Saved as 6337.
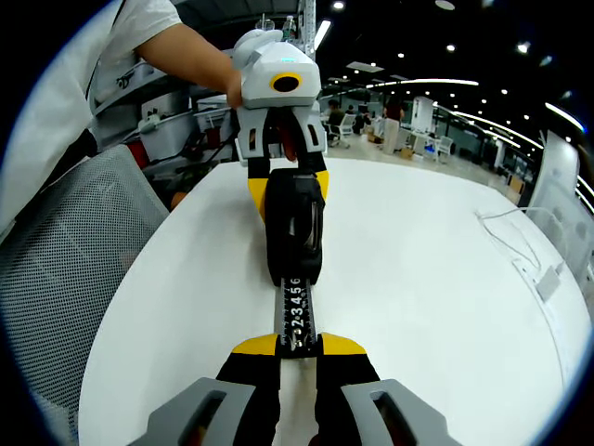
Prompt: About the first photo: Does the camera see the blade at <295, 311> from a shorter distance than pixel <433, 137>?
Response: yes

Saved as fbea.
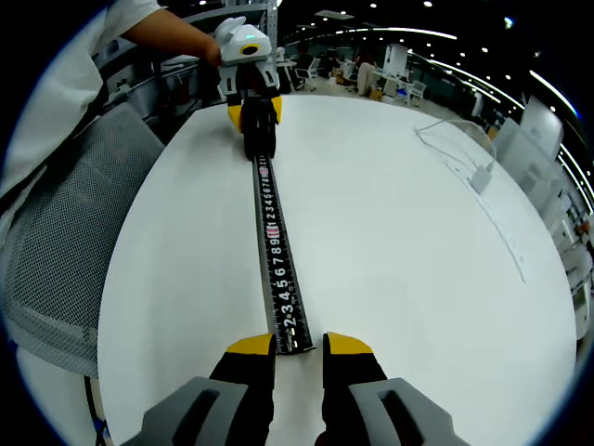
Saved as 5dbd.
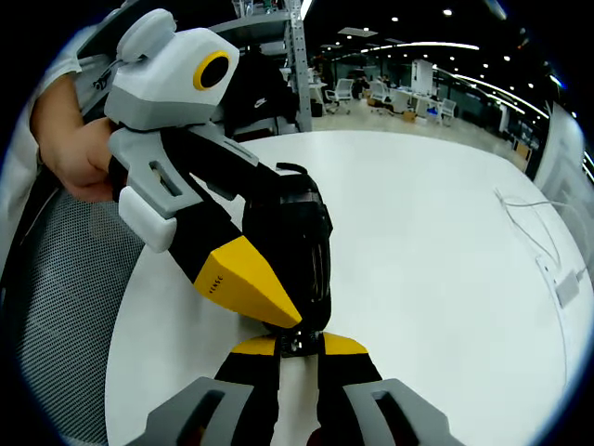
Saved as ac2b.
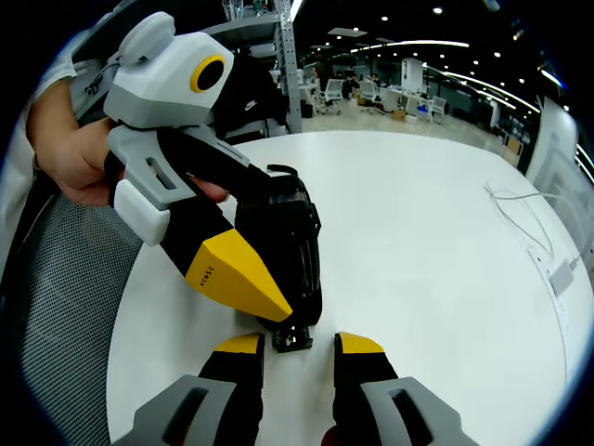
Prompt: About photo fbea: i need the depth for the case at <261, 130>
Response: around 23.1 cm

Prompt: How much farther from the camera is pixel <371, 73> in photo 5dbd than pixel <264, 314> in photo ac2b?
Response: 328.3 cm

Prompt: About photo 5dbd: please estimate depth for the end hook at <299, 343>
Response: around 11.1 cm

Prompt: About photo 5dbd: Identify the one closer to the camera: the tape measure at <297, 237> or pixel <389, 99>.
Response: the tape measure at <297, 237>

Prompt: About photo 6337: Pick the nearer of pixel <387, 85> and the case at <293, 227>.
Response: the case at <293, 227>

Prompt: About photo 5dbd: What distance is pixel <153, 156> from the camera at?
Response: around 6.9 cm

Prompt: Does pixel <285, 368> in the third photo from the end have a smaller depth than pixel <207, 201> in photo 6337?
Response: yes

